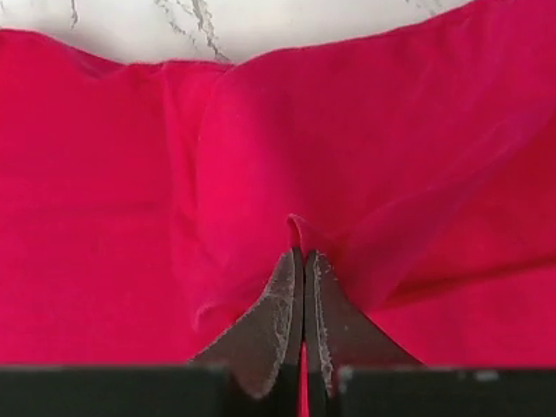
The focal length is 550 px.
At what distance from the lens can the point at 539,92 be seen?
0.23 m

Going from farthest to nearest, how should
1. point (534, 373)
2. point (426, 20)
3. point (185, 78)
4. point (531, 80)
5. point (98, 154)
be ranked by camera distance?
1. point (98, 154)
2. point (185, 78)
3. point (426, 20)
4. point (531, 80)
5. point (534, 373)

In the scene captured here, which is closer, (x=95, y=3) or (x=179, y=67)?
(x=179, y=67)

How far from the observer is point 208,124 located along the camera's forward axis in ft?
0.88

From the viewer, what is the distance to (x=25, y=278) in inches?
12.73

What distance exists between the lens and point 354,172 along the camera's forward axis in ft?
0.81

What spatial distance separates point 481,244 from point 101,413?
0.755ft

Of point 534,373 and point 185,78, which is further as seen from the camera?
point 185,78

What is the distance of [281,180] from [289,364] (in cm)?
17.5

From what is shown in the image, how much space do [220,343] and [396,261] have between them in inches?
6.31

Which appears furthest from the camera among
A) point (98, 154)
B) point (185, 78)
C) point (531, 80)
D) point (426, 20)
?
point (98, 154)

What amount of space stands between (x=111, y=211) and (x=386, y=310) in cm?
15.7

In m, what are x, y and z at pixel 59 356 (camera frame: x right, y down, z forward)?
(-0.123, 0.083, 0.318)

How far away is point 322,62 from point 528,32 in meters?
0.09

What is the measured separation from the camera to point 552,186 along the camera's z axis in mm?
228

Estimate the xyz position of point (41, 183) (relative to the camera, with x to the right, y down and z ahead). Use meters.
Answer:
(-0.134, -0.014, 0.318)

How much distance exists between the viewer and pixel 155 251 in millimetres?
295

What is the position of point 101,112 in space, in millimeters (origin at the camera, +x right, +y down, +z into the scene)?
(-96, -53, 303)

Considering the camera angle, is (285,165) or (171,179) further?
(171,179)

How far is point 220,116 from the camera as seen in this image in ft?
0.86

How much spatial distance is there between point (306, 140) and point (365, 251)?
0.194 feet

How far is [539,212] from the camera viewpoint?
0.758 ft

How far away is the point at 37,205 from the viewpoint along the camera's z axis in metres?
0.32
